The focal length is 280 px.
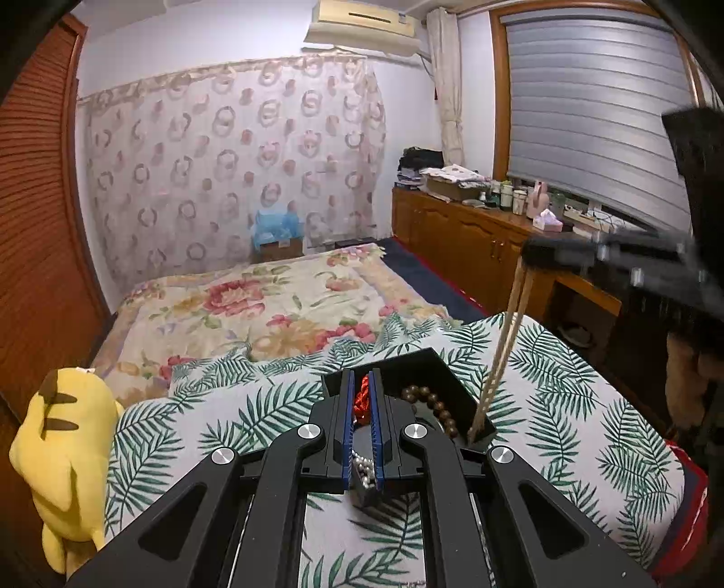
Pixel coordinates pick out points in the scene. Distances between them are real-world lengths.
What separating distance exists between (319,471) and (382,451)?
0.019 meters

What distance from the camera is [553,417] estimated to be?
0.878 feet

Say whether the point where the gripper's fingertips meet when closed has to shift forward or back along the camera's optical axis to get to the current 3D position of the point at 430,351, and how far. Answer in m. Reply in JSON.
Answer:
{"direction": "forward", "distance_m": 0.172}

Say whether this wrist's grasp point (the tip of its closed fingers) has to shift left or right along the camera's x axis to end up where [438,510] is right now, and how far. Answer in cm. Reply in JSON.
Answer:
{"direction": "right", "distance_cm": 1.8}

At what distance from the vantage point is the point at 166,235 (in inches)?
62.56

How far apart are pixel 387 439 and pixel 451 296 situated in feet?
3.495

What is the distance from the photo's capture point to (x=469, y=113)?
1.658 metres

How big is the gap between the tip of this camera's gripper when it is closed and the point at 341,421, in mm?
45

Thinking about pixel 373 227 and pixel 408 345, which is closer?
pixel 408 345

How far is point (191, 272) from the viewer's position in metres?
1.802

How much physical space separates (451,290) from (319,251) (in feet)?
4.347

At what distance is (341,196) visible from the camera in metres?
2.028

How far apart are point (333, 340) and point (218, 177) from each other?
1.556 m

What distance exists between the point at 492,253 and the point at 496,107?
1132 millimetres

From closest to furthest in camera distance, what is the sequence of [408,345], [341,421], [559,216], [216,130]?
1. [341,421]
2. [408,345]
3. [559,216]
4. [216,130]

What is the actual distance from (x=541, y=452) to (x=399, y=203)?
218.6cm

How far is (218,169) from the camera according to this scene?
156.6cm

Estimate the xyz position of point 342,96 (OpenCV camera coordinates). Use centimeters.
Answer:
(-14.3, -157.6, 162.9)

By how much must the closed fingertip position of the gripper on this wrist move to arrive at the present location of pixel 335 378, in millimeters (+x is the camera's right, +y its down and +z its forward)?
(-25, 36, 139)

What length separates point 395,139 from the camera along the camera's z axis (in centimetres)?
197.0

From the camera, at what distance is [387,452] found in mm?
73

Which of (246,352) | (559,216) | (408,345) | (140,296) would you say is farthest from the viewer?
(559,216)

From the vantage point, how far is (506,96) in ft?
4.363

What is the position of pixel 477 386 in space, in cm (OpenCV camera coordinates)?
(14.7, 9.9, 32.3)

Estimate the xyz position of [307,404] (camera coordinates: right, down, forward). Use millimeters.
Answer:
(-62, 111, 303)

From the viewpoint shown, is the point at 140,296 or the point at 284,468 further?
the point at 140,296

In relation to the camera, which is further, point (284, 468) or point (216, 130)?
point (216, 130)
